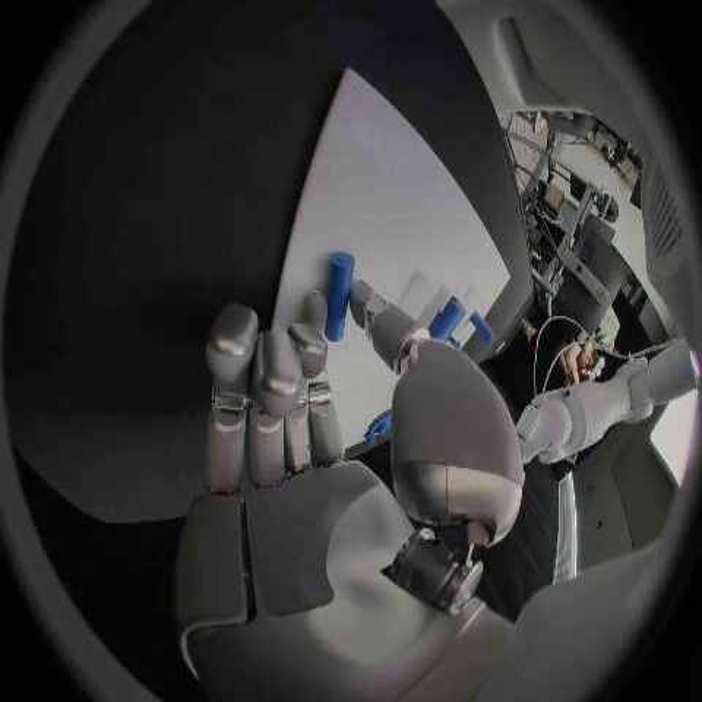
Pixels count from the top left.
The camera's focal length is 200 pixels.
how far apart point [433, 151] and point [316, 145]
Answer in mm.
Around 78 millimetres
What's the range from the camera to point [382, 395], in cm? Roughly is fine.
Around 29 centimetres
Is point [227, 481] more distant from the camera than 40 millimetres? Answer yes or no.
Yes
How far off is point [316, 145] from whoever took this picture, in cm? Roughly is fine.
Around 7 centimetres
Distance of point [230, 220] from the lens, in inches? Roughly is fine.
Around 3 inches
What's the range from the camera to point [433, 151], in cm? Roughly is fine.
Around 9 centimetres
